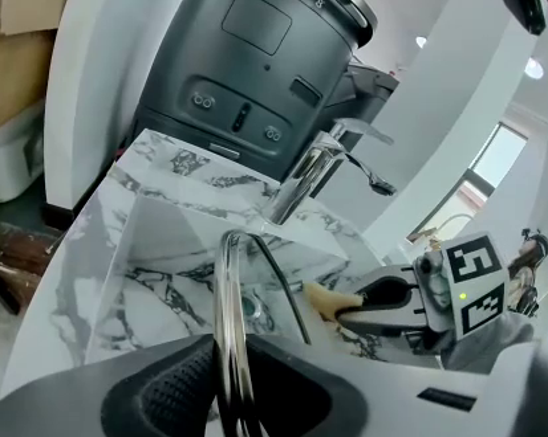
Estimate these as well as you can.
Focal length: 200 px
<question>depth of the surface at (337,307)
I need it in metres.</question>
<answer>Around 0.235 metres.</answer>
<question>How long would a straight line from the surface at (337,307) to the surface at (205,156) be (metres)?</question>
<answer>Approximately 0.269 metres.</answer>
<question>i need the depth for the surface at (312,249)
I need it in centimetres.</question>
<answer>34.3 centimetres.</answer>
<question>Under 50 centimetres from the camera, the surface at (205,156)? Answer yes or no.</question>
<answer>Yes</answer>
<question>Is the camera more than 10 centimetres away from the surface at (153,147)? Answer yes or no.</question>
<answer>Yes</answer>
